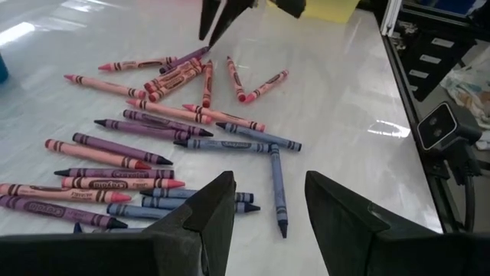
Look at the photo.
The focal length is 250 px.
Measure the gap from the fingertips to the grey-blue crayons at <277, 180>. Roughly 11.4 cm
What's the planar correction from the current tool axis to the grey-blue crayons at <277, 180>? 1.7 cm to the right, 5.3 cm down
